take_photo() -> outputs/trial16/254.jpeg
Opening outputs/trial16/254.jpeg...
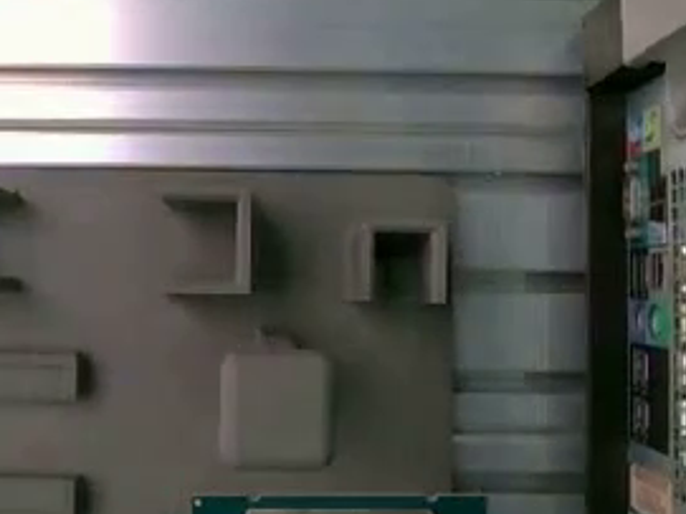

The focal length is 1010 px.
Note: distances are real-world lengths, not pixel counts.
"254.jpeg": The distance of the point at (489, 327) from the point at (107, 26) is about 19.5 centimeters.
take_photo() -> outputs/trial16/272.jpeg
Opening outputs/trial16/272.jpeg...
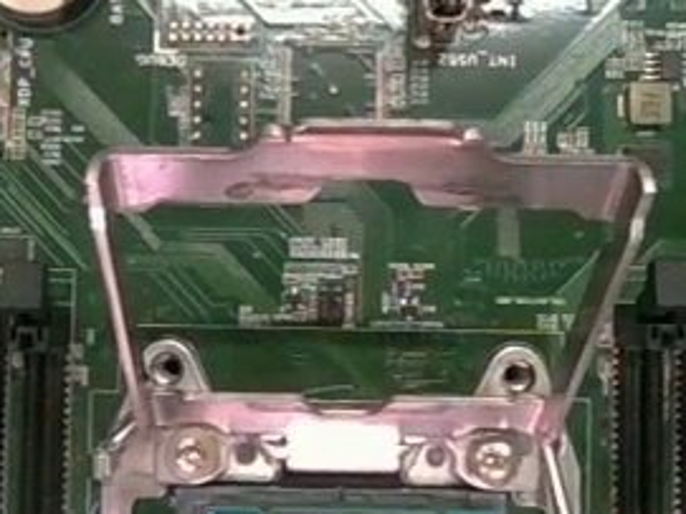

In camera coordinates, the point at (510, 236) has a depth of 16.5 centimeters.
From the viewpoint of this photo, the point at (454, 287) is 16.4 centimeters away.
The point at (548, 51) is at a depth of 16.6 centimeters.
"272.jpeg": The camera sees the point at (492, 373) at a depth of 16.3 centimeters.
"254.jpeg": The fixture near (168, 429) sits 38.9 centimeters from the camera.
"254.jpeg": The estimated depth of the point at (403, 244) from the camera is 37.3 centimeters.
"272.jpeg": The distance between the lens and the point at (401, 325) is 16.3 centimeters.
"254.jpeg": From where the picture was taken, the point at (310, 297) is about 39.5 centimeters away.
